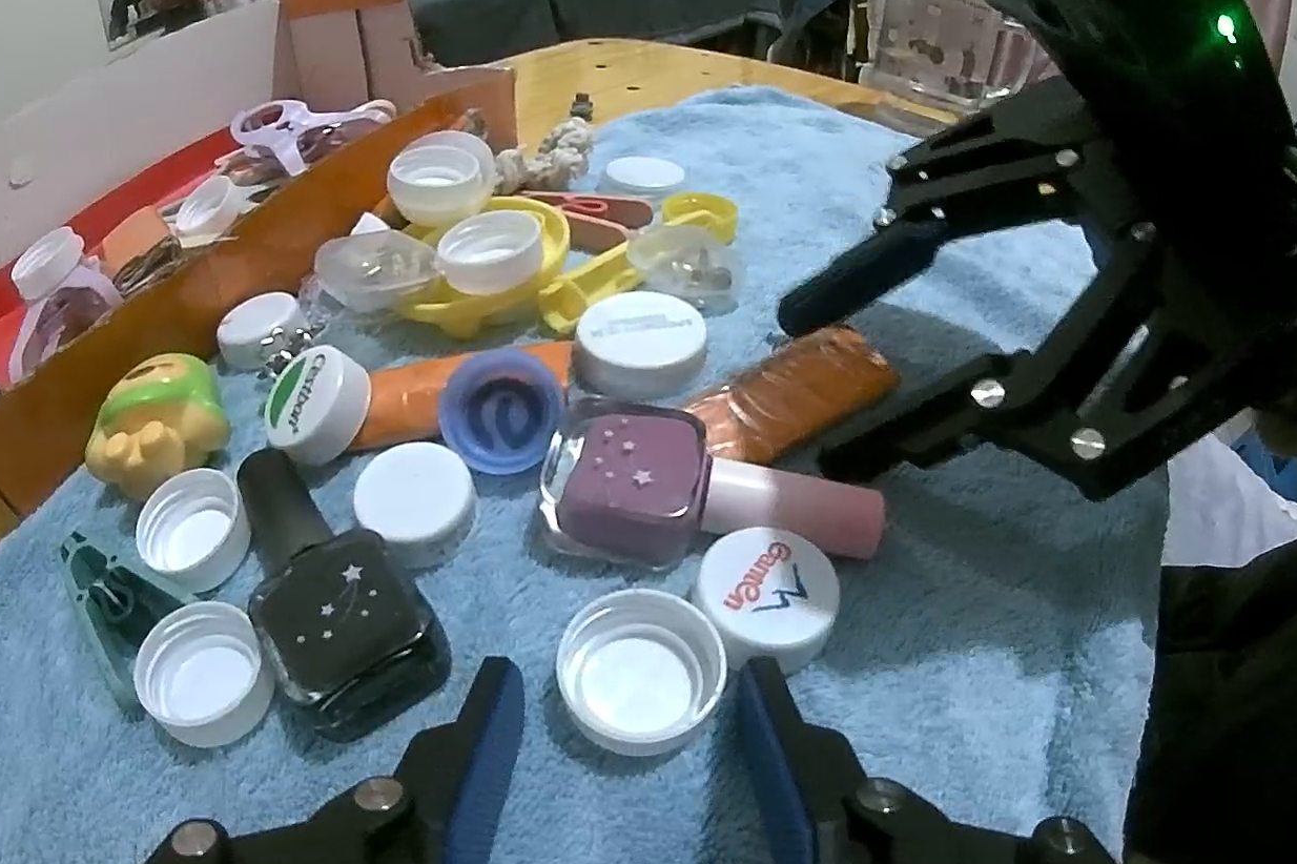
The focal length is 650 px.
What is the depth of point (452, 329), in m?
0.188
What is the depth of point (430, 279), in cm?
17.6
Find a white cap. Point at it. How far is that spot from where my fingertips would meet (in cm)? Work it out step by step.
Where the fingertips would meet: pixel (627, 679), depth ~ 13.1 cm
White cap: pixel (769, 589), depth ~ 12.8 cm
Forward = object depth - fingertip depth = 12.8 - 13.1 = -0.3 cm
Right of the fingertips ~ 2.9 cm
Down from the fingertips ~ -1.9 cm
Straight-line distance = sqrt(forward**2 + right**2 + down**2) = sqrt((-0.3)**2 + 2.9**2 + (-1.9)**2) = 3.5 cm
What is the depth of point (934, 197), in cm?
15.9
